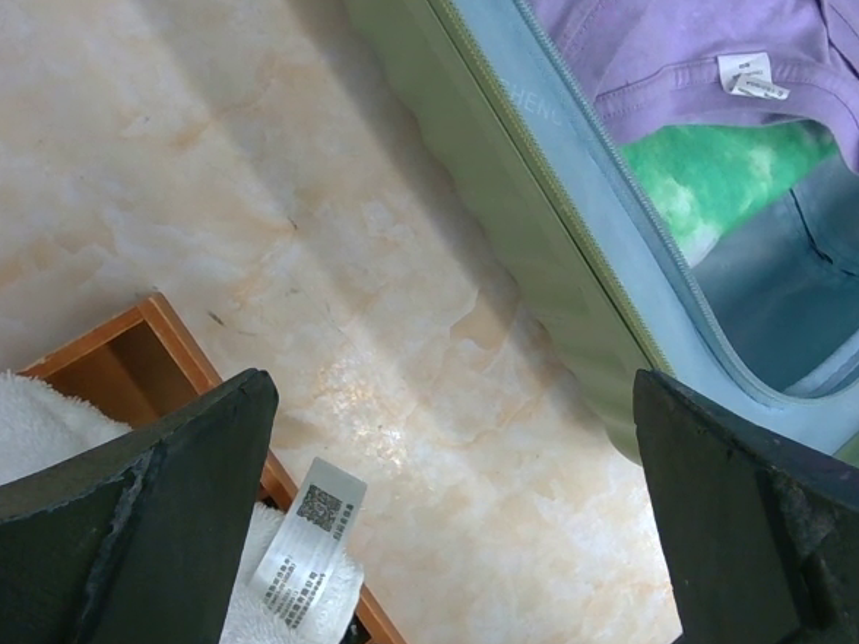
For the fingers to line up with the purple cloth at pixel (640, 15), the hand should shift 3.2in to the right.
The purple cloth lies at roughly 10.7in from the camera.
